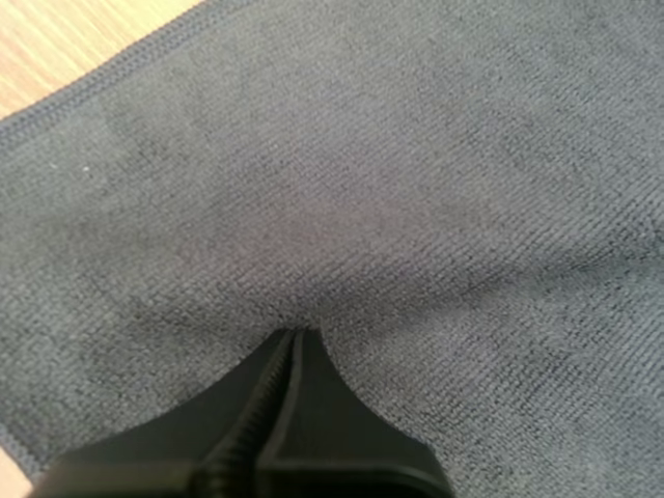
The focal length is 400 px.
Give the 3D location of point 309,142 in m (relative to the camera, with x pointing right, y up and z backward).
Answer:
(-0.010, 0.036, -0.139)

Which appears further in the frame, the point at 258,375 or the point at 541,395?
the point at 541,395

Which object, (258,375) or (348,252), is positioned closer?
(258,375)

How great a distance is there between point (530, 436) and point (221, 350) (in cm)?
10.2

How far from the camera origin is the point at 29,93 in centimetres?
12.6

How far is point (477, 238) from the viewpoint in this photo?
0.439 feet

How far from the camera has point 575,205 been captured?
13.7 centimetres

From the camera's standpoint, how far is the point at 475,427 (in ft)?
0.417

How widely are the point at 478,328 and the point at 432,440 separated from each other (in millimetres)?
39

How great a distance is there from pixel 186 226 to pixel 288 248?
0.113 feet

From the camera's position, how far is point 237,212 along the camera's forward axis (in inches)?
5.29

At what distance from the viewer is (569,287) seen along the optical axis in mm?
138

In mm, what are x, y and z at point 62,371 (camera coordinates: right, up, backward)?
(-83, -38, -120)

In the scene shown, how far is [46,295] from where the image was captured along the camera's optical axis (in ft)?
0.403

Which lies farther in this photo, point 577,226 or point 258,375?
point 577,226

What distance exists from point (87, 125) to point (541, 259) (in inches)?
6.21

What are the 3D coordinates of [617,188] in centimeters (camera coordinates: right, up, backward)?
(9.7, 2.0, -13.9)

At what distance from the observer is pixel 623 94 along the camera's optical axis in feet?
0.481

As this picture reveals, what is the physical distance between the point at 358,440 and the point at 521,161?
0.119 metres

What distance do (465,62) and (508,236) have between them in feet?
0.213

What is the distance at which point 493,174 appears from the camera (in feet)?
0.462
